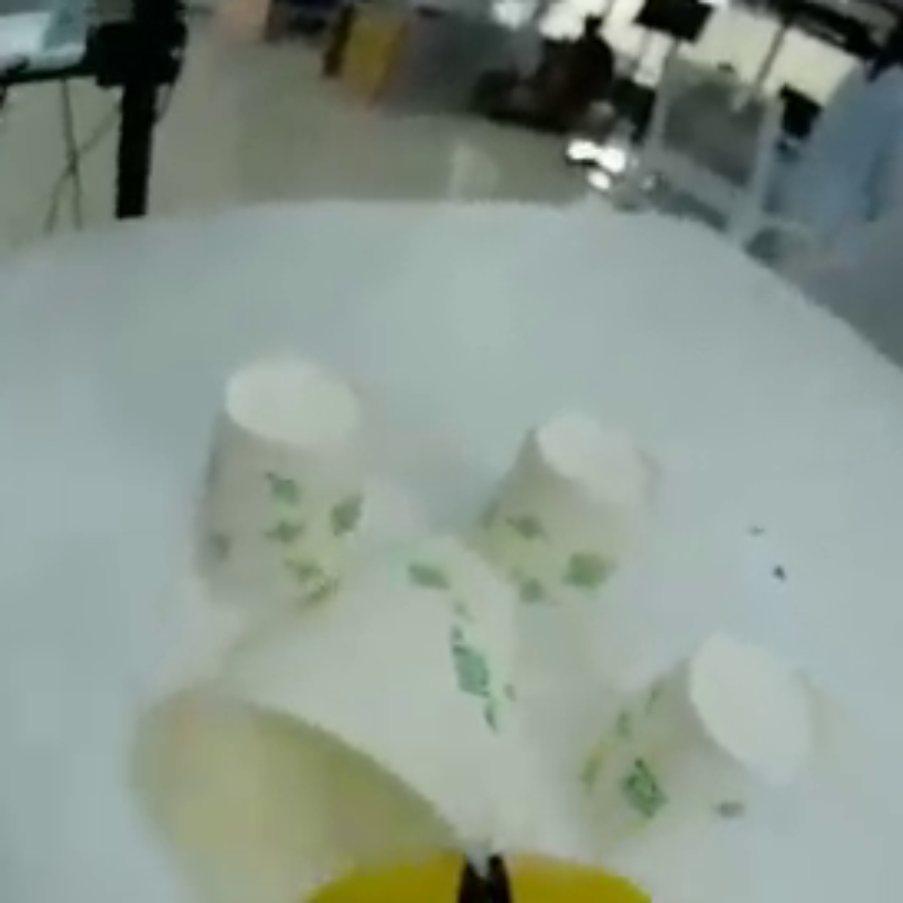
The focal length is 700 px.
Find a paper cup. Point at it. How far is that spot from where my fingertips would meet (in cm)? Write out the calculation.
Where the fingertips would meet: pixel (535, 831), depth ≈ 12.8 cm
Paper cup: pixel (560, 517), depth ≈ 25.2 cm
Ahead = object depth − fingertip depth = 25.2 − 12.8 = 12.4 cm
Right of the fingertips ≈ 1.9 cm
Down from the fingertips ≈ -6.5 cm
Total distance = √(ahead² + right² + down²) = √(12.4² + 1.9² + (-6.5)²) = 14.1 cm
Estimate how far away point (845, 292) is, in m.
0.85
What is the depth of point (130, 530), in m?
0.27
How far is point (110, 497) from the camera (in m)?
0.28
